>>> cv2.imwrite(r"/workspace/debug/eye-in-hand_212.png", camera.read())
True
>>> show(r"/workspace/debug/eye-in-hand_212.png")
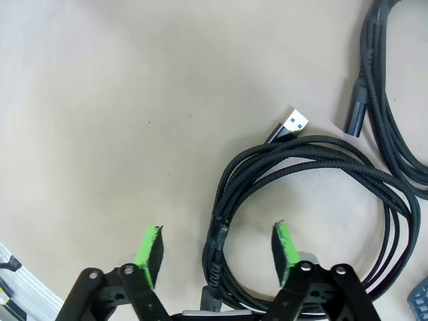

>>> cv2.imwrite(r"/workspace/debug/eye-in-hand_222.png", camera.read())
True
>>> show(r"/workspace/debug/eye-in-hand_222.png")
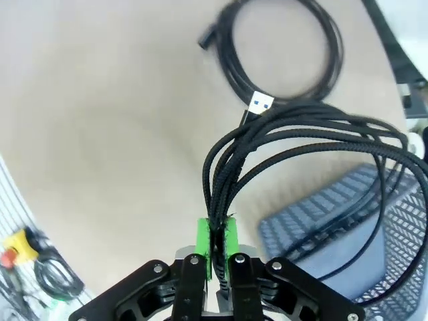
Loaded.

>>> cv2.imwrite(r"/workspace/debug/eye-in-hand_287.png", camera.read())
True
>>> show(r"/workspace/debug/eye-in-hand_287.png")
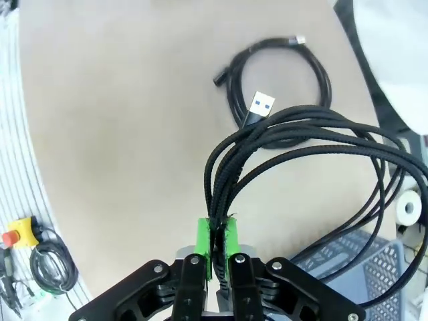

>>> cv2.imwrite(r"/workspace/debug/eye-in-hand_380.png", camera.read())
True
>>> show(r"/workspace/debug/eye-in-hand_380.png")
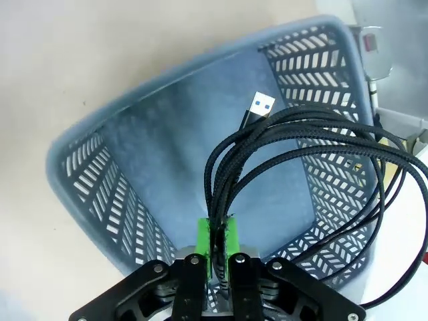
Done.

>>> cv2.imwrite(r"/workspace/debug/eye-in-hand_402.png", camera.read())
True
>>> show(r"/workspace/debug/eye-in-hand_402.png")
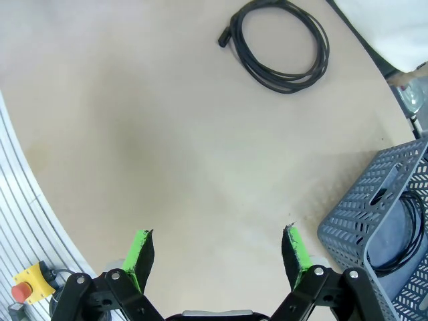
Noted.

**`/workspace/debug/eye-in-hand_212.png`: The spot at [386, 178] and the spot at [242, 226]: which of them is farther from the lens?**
spot at [242, 226]

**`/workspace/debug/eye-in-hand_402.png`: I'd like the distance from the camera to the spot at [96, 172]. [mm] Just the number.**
300

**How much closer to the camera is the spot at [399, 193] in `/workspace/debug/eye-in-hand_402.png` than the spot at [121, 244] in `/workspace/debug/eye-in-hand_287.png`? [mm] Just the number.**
147

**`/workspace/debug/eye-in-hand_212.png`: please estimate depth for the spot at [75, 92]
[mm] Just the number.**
139

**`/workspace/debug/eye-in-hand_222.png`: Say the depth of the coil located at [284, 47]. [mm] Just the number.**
263

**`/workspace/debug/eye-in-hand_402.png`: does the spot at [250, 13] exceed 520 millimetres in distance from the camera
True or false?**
False.

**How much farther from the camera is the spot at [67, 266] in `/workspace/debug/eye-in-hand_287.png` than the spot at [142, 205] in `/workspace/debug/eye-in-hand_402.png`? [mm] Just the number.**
178

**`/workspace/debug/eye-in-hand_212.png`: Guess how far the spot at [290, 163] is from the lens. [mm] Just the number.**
143

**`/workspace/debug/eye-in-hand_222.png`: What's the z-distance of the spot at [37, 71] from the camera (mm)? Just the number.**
249

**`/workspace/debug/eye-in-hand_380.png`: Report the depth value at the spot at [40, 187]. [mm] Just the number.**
223

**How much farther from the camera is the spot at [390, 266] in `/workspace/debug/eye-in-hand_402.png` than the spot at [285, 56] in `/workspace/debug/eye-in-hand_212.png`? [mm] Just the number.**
208

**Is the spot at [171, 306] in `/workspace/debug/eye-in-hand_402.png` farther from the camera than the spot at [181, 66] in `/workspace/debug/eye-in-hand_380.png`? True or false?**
True.

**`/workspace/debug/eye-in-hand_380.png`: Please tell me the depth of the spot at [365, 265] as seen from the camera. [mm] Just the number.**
245

